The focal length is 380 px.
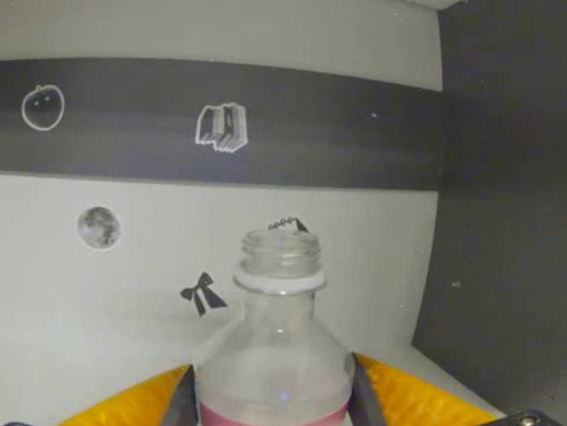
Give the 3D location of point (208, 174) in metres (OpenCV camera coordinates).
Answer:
(-0.064, -0.037, 0.310)

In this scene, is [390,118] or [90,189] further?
[390,118]

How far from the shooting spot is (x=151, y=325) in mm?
322

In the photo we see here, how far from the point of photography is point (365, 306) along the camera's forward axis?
14.88 inches

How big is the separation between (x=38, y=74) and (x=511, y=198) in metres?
0.433

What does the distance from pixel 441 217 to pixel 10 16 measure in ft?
1.640

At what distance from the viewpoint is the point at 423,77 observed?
0.351 meters

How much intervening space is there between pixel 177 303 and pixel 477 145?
1.078ft

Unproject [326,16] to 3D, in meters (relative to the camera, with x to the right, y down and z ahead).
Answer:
(0.045, -0.216, 0.311)

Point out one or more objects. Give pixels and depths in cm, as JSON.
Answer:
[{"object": "book", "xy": [222, 128], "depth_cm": 30.6}, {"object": "apple", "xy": [43, 107], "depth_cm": 26.0}, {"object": "moon", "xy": [98, 227], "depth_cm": 29.3}, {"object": "bow", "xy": [202, 294], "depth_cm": 32.8}, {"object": "cabinet floor", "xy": [40, 380], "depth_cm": 26.7}, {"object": "back wall", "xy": [213, 23], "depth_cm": 28.6}]

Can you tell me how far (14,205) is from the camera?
26.8cm

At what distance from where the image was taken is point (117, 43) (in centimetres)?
26.7

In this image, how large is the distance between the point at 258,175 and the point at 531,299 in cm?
26.6

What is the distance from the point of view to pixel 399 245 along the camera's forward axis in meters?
0.375

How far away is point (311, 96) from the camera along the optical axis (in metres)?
0.321

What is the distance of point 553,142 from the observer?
22.1 cm

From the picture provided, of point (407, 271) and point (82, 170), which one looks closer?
point (82, 170)

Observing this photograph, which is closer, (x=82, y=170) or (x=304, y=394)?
(x=304, y=394)
